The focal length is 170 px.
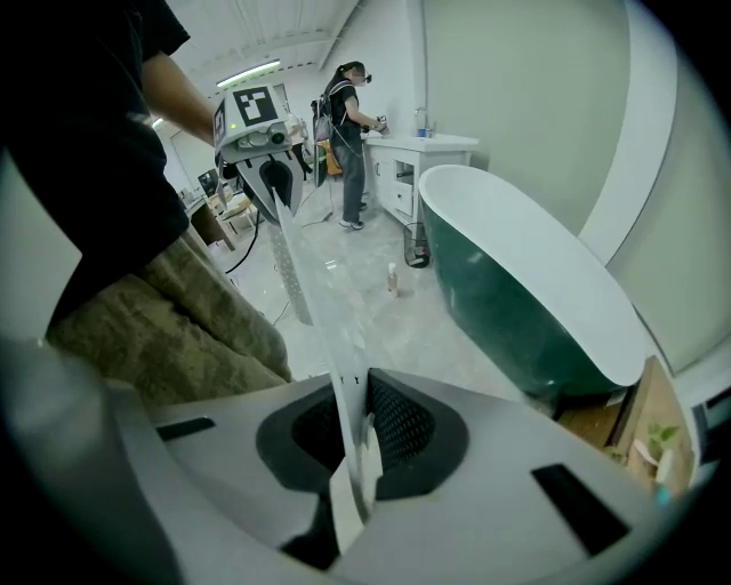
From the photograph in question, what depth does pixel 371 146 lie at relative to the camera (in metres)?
1.326

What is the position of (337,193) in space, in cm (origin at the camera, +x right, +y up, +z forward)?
(-47.4, 144.5, 251.8)

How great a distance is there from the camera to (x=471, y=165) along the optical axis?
3.760ft

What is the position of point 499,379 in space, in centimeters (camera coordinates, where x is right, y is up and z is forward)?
(69.3, -49.6, 71.2)

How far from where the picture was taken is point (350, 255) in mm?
1493

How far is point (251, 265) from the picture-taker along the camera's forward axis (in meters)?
1.616

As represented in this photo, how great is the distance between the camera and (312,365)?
3.000ft

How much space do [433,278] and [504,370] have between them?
29.21 inches

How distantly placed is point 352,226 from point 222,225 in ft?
5.087

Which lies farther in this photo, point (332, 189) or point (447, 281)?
point (332, 189)

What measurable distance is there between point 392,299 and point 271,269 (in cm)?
118.1

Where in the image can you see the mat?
(326, 331)

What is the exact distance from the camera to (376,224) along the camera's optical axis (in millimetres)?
1766

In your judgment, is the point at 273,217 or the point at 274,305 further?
the point at 274,305

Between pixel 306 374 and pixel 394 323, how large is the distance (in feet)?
1.935

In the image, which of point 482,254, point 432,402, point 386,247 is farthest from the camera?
point 386,247

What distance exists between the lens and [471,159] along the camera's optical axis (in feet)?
3.663

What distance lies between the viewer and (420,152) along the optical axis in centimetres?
85.8
